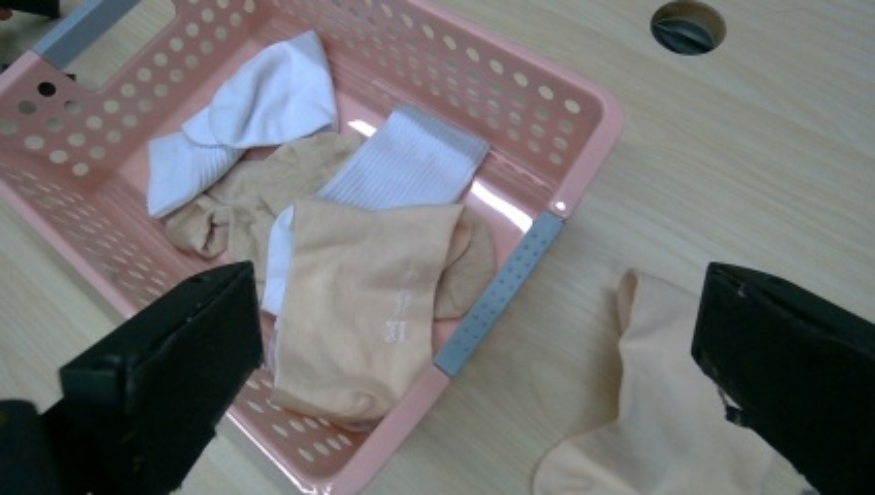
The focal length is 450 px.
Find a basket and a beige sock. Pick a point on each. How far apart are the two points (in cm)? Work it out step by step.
Basket: at (411, 56), depth ~ 27.4 cm
Beige sock: at (353, 324), depth ~ 23.7 cm
Difference across the image ~ 16.0 cm
Depth difference = 27.4 - 23.7 = 3.7 cm
Straight-line distance = sqrt(difference across the image**2 + depth difference**2) = sqrt(16.0**2 + 3.7**2) = 16.4 cm
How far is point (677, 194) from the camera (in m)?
0.273
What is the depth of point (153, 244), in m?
0.294
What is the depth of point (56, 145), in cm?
27.9
